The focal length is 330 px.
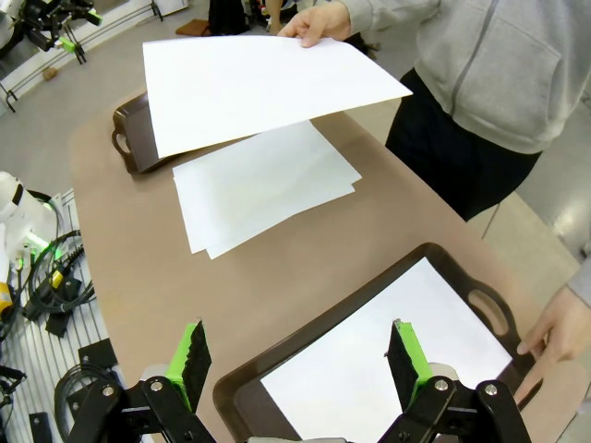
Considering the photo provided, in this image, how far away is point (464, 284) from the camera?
448 mm

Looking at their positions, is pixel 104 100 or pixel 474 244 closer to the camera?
pixel 474 244

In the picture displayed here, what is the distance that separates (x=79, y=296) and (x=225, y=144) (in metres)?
0.48

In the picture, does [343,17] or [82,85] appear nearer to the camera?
[343,17]

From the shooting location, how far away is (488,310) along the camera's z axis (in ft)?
1.41

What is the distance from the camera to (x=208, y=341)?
461 mm

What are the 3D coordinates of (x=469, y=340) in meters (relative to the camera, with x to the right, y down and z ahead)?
(0.245, 0.155, 0.415)

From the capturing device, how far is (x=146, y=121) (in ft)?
2.38

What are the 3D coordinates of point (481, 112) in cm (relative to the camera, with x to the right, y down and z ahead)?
(33.0, -21.5, 50.9)

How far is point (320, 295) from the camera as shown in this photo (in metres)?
0.48

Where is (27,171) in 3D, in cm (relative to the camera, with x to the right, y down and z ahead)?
(-227.8, -51.1, 211.2)

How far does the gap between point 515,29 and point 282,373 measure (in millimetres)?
614

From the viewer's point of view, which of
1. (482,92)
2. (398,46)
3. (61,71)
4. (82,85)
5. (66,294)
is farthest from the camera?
(61,71)

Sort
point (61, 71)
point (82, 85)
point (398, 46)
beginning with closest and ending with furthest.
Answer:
point (398, 46) < point (82, 85) < point (61, 71)

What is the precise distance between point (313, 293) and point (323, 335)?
68 millimetres

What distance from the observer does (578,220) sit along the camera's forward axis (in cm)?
147.1

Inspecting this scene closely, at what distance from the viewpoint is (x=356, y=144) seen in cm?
62.2

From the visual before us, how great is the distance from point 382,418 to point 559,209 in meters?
1.85

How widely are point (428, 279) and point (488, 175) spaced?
34.0cm

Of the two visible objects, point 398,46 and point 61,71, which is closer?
point 398,46

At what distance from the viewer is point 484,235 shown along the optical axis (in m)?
1.44

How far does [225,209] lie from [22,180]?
8.696 feet

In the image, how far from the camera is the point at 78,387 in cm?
55.4
